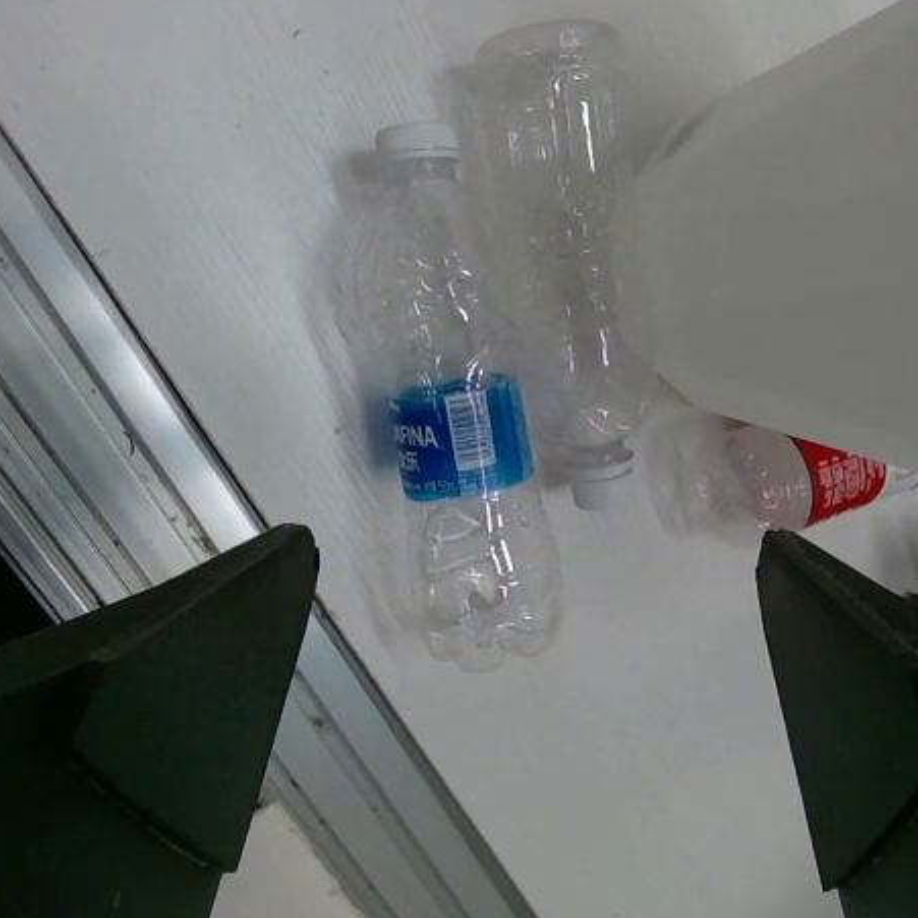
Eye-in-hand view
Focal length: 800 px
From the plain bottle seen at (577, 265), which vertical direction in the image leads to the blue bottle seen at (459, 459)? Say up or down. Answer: Down.
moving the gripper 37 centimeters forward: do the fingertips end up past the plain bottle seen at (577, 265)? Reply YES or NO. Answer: YES.
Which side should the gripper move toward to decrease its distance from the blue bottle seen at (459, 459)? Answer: Left.
